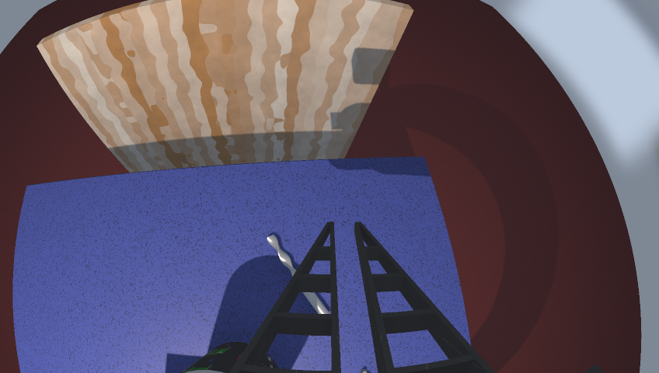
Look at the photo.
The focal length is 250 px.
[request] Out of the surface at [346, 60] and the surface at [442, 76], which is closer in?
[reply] The surface at [346, 60].
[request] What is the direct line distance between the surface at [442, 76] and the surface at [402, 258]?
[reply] They're about 1.89m apart.
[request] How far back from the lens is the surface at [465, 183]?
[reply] Estimated at 1.29m.
